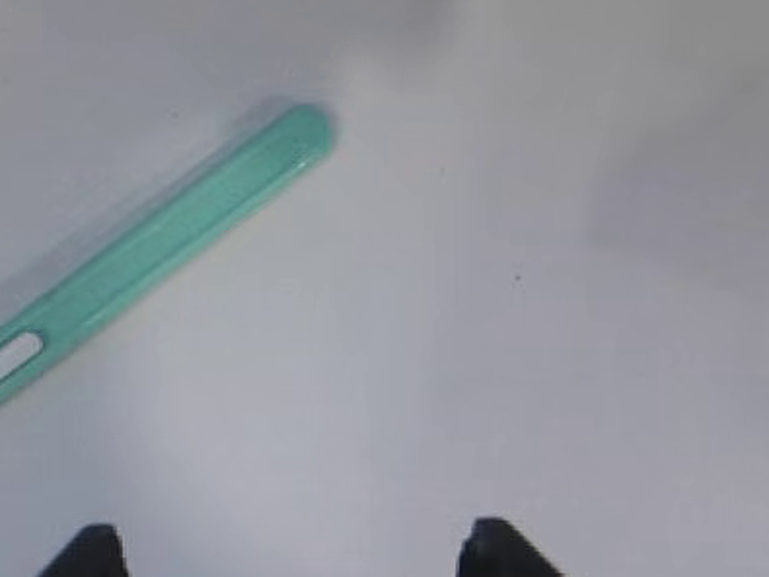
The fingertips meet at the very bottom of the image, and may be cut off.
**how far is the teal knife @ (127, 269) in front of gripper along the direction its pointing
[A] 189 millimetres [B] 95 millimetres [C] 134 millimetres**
C

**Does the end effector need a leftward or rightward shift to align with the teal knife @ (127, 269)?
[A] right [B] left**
B

